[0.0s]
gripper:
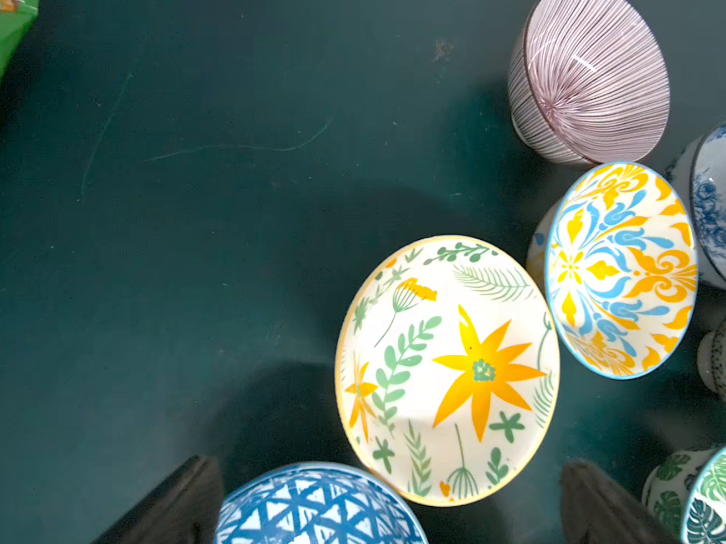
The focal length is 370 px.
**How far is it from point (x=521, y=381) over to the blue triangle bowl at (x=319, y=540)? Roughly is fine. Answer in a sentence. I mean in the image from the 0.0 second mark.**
Measured point to point, point (x=521, y=381) and the blue triangle bowl at (x=319, y=540) are 13 centimeters apart.

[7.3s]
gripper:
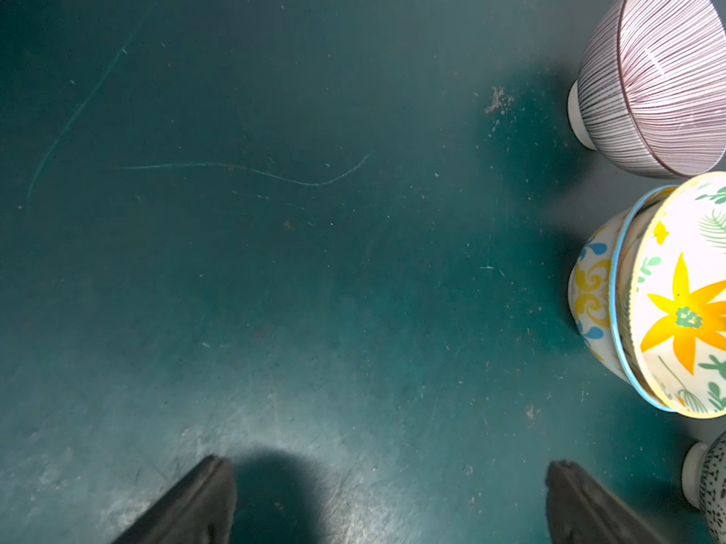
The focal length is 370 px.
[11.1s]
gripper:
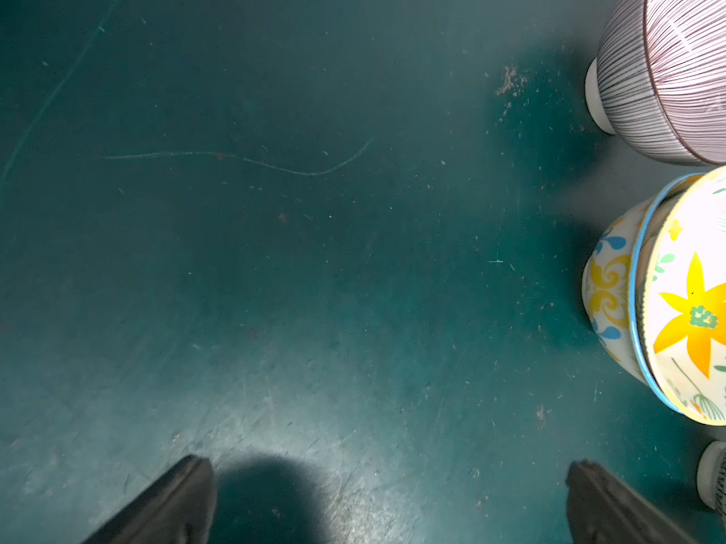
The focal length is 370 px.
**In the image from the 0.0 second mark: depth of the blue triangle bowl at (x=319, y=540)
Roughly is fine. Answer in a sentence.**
The estimated depth of the blue triangle bowl at (x=319, y=540) from the camera is 20 centimeters.

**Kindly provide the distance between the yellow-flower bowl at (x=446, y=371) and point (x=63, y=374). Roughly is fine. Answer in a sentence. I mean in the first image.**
A string stretched from the yellow-flower bowl at (x=446, y=371) to point (x=63, y=374) would measure 20 centimeters.

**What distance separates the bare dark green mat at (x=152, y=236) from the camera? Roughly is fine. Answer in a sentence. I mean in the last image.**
The bare dark green mat at (x=152, y=236) is at a depth of 15 centimeters.

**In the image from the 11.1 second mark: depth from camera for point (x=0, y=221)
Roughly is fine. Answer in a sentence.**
The camera is separated from point (x=0, y=221) by 14 centimeters.

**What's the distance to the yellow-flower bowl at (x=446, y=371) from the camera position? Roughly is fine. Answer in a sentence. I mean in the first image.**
The yellow-flower bowl at (x=446, y=371) sits 23 centimeters from the camera.

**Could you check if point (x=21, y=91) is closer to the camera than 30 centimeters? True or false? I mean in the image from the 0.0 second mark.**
true

